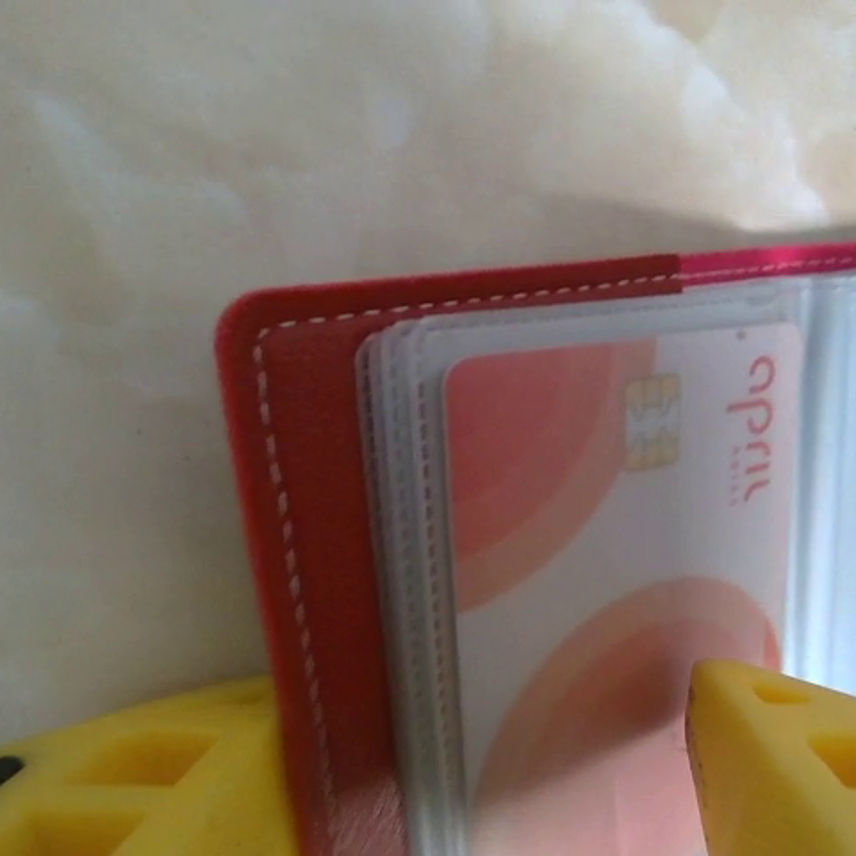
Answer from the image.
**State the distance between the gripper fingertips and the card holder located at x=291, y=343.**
0.054 m

